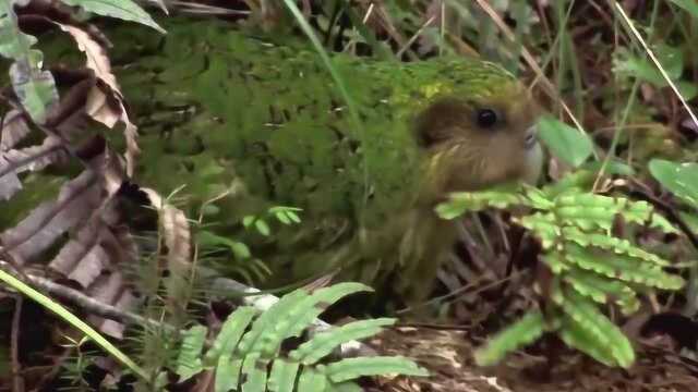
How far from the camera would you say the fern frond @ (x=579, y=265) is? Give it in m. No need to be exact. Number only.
1.5
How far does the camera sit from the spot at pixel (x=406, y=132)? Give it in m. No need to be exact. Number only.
1.5
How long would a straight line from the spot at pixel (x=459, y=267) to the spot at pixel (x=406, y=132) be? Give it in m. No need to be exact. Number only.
0.2
